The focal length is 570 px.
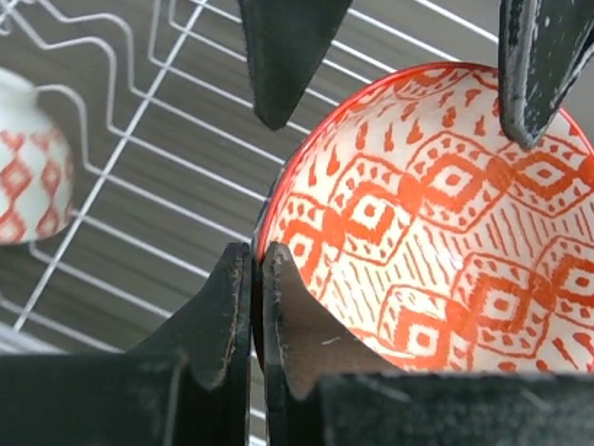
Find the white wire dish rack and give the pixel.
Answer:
[124,25]

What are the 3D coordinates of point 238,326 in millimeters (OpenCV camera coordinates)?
(-9, 16, 92)

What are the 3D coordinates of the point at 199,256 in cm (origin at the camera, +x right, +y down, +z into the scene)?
(-6.0, 2.0, 34.7)

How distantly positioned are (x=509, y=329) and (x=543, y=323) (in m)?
0.010

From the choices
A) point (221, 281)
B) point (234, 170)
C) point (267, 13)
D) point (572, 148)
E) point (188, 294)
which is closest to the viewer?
point (221, 281)

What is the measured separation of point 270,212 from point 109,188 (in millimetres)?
232

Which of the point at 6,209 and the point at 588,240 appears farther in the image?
the point at 6,209

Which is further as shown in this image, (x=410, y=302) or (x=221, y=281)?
(x=410, y=302)

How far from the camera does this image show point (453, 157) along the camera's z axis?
7.00 inches

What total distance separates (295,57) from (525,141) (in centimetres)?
9.9

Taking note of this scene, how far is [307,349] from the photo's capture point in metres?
0.082

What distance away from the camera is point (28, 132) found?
0.247 metres

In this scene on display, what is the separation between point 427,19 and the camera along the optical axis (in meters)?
0.466

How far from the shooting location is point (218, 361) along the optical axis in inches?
2.98

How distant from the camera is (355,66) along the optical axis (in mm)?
426

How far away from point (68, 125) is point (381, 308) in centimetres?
25.4

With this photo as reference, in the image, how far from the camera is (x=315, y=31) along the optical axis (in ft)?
0.698

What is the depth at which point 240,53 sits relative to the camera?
395 millimetres
